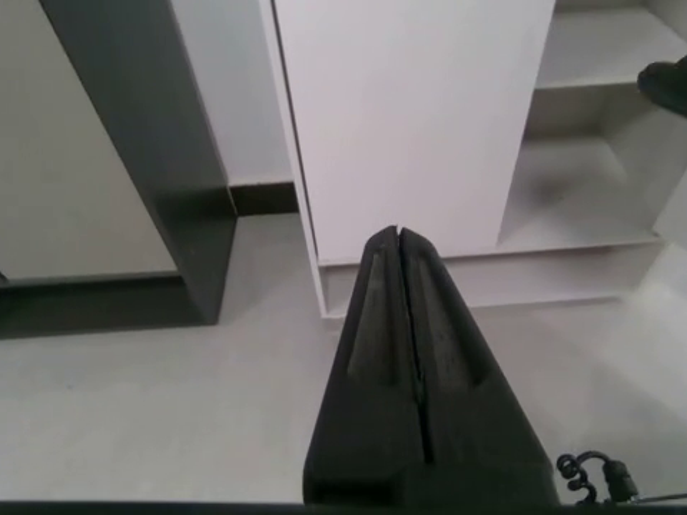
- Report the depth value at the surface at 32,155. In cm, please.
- ~49.2 cm
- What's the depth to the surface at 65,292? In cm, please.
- ~76.9 cm
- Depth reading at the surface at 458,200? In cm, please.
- ~55.6 cm
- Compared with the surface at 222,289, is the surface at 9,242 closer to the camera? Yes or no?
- yes
